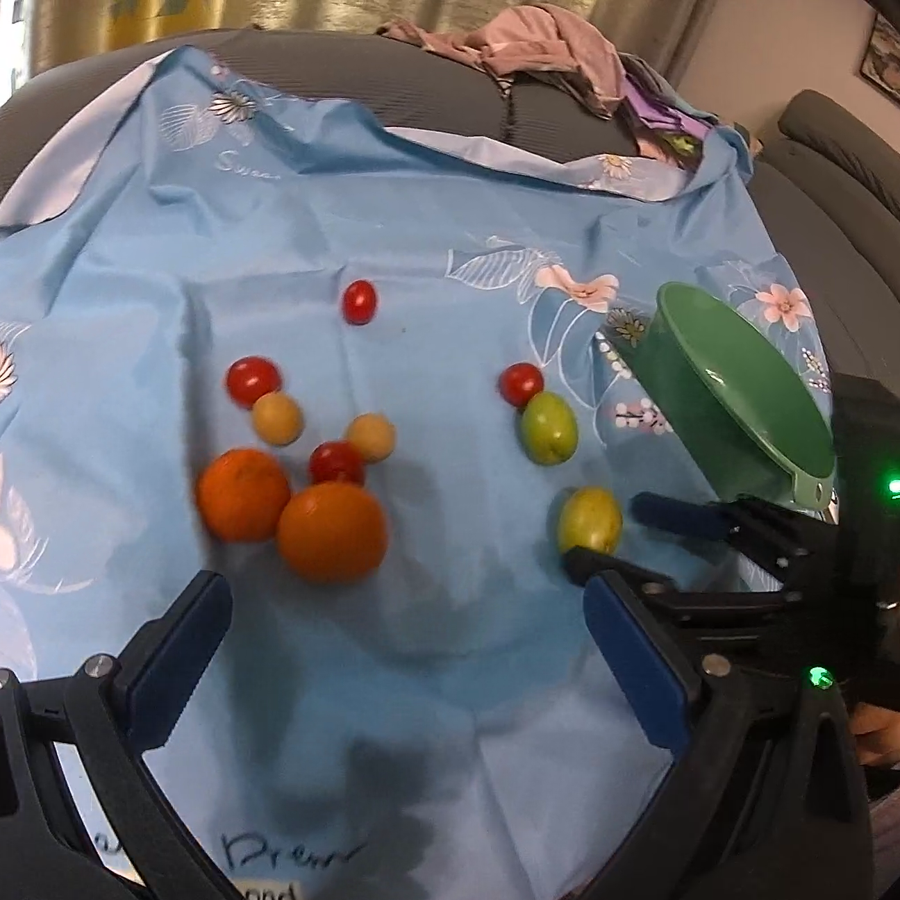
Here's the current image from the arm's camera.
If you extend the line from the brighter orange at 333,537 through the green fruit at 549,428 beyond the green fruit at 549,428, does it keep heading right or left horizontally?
Right
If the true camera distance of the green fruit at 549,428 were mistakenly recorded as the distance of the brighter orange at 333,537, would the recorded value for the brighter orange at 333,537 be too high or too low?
Too high
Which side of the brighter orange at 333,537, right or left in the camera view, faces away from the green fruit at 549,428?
Left
